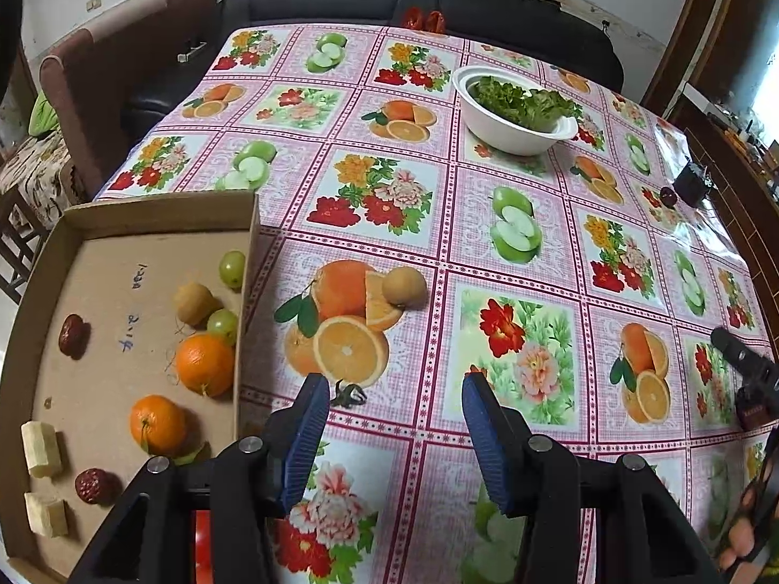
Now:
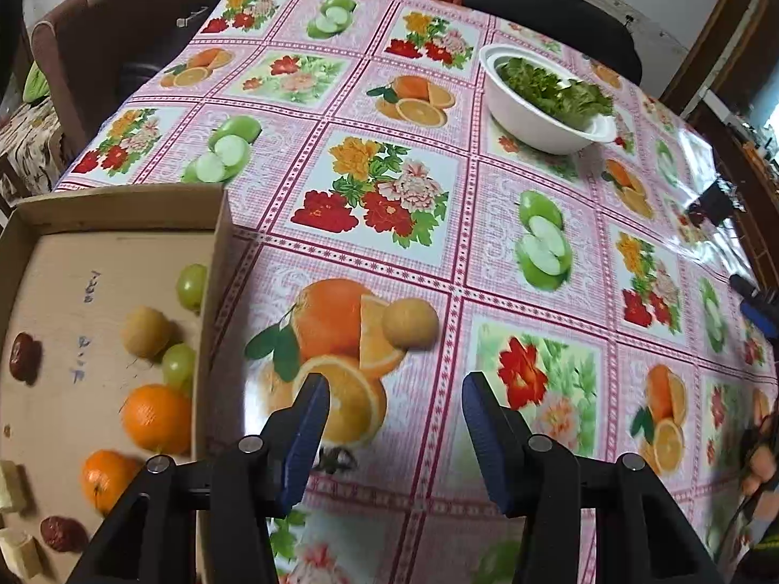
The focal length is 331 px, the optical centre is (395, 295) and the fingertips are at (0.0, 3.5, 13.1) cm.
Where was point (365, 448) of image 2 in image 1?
[373, 386]
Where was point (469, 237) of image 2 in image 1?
[451, 225]
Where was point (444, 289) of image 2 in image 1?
[431, 265]
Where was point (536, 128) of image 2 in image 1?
[505, 135]
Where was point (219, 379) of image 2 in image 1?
[253, 339]
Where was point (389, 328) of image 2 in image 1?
[388, 293]
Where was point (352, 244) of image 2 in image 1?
[356, 234]
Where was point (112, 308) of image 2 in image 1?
[158, 291]
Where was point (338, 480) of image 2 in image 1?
[351, 413]
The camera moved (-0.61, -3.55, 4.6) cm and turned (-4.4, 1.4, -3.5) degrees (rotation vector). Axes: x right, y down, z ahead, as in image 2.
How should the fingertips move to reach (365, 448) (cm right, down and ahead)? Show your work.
Match in image 1: (373, 386)
Lens distortion: too large to triangulate
Depth ≈ 14.6 cm
Right of the camera ≈ -1.4 cm
Down from the camera ≈ 7.3 cm
From the fingertips = (right, down, depth) - fingertips = (-1.4, 7.3, 14.6) - (0.0, 3.5, 13.1) = (-1.4, 3.8, 1.5) cm
Between the fingers? no
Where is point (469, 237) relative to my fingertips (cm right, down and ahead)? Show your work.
Match in image 1: (451, 225)
Lens distortion: small
Corrected for the turn = (451, 225) rotated by (4.4, -1.4, 3.5) degrees = (449, 202)
Parallax in y = 202 - 237 = -35 px
Pixels from centre = 202 - 295 = -93 px
Depth = (focal length * move down - pixels from centre * move ahead) / parallax = (331 * (-3.55) - (-93) * 4.6) / (-35) = (-1175.05 - (-427.8)) / (-35) = -747.25 / (-35) = 21.4 cm
Right of the camera ≈ 5.0 cm
Down from the camera ≈ -3.8 cm
From the fingertips = (right, down, depth) - fingertips = (5.0, -3.8, 21.4) - (0.0, 3.5, 13.1) = (5.0, -7.3, 8.3) cm
Between the fingers? no
